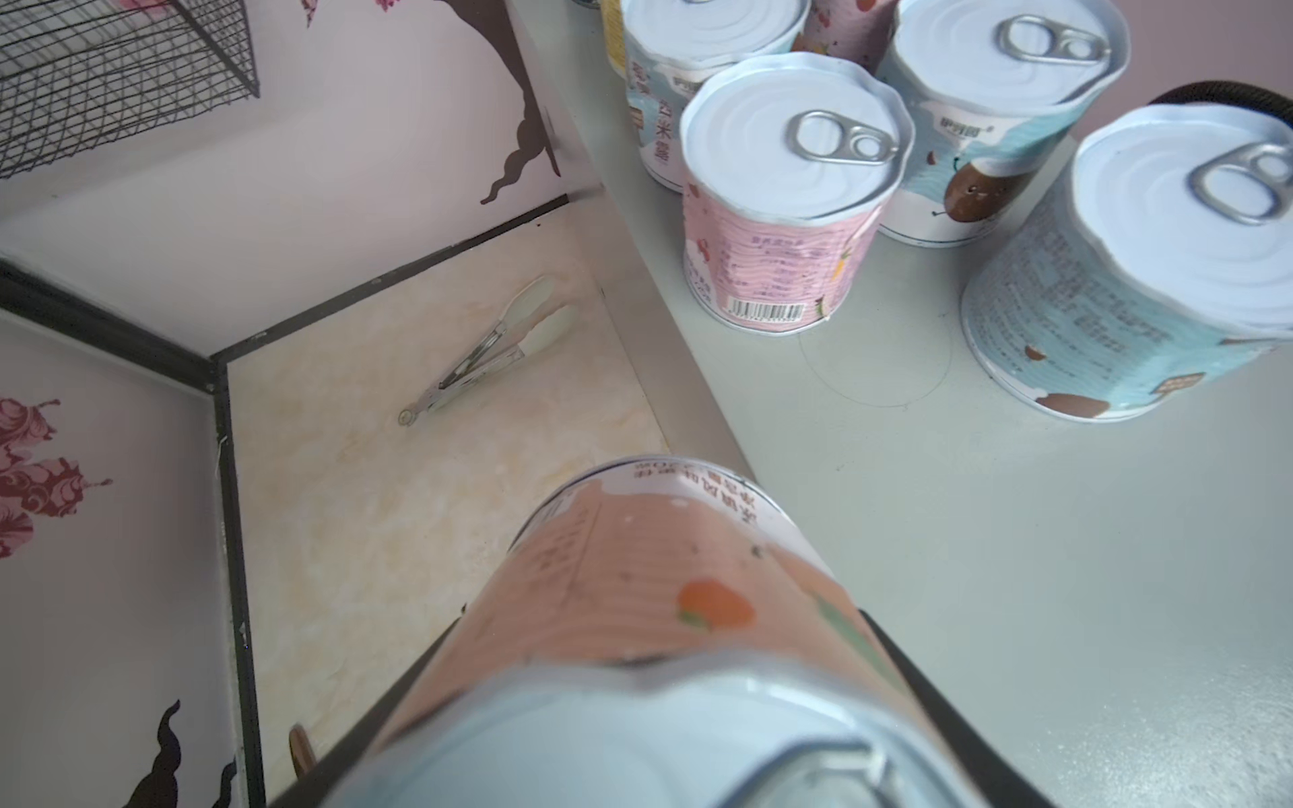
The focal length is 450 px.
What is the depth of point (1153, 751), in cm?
13.0
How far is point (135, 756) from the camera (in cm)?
42.2
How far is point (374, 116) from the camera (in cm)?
53.1
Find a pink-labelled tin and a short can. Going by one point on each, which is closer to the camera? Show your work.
Pink-labelled tin: at (797, 132), depth ≈ 14.7 cm
Short can: at (1133, 295), depth ≈ 12.3 cm
Compare the depths: 12.3 < 14.7
Closer to the camera: short can
